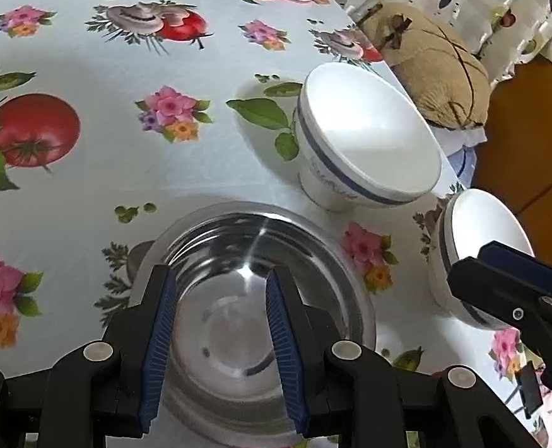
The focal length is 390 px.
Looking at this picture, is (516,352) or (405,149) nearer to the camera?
(405,149)

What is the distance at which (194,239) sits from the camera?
196 mm

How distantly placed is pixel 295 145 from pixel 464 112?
0.477m

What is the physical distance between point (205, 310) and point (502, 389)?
265mm

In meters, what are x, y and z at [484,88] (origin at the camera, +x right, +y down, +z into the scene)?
(0.425, -0.251, 0.661)

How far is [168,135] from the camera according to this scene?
0.259 metres

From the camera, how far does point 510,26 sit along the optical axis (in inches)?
27.41

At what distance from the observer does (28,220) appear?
7.48 inches

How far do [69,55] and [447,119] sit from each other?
1.992 ft

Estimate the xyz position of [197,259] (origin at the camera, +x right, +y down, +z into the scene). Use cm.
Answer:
(-4.2, 2.0, 20.9)

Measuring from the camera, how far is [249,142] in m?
0.287

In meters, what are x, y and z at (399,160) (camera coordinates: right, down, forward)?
(0.092, -0.044, 0.274)

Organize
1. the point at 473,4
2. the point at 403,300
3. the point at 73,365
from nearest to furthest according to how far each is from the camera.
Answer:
1. the point at 73,365
2. the point at 403,300
3. the point at 473,4

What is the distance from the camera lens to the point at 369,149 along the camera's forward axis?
280 millimetres

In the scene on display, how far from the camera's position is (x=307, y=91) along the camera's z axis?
22.5 cm

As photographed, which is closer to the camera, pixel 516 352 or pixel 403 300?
pixel 403 300

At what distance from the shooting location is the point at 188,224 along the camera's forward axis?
0.632 feet

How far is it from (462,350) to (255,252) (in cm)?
19.2

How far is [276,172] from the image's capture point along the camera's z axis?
0.929 feet

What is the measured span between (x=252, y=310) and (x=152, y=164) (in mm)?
113

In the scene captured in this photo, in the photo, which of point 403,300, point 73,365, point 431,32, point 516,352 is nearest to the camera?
point 73,365

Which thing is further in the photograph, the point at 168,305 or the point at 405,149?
the point at 405,149

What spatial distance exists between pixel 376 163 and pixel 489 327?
0.475ft
